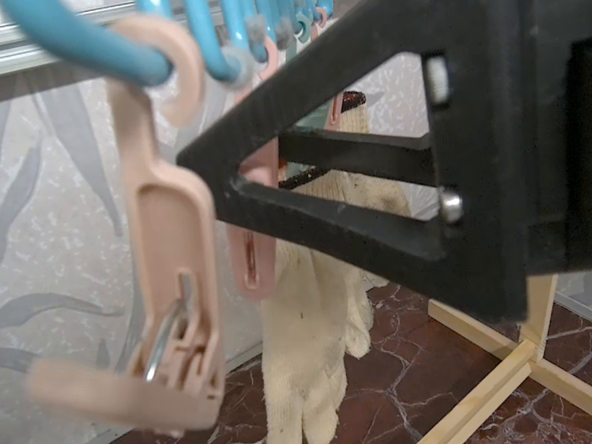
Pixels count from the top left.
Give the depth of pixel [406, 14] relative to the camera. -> About 7.4 cm
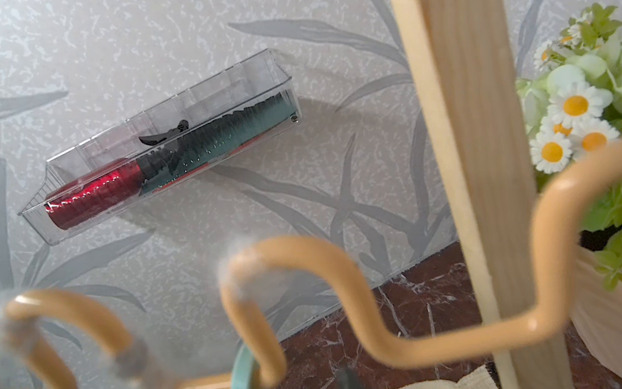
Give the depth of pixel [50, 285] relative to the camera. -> About 57.4 cm
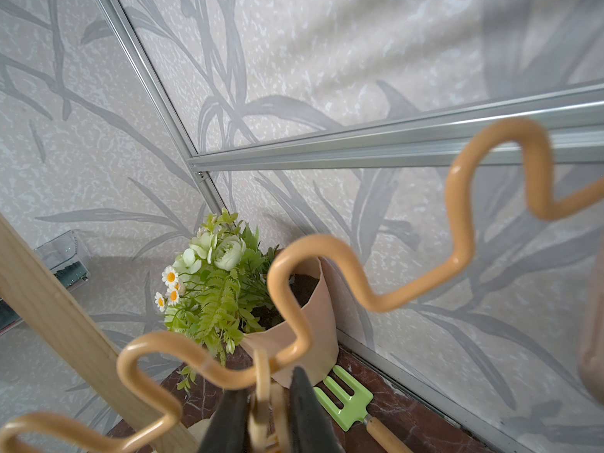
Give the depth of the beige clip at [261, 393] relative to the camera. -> About 7.5 cm
